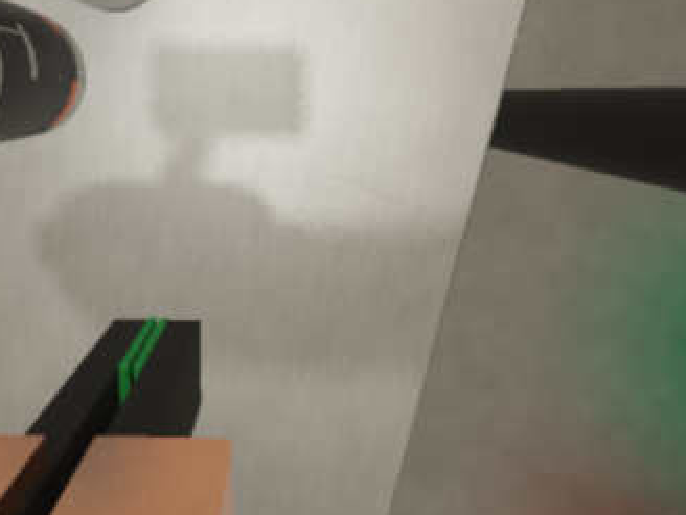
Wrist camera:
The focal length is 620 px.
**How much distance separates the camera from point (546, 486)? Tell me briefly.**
It's 131.4 cm away.

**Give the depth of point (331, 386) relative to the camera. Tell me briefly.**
Roughly 35.6 cm.

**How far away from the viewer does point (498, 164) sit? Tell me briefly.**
Around 112.6 cm.

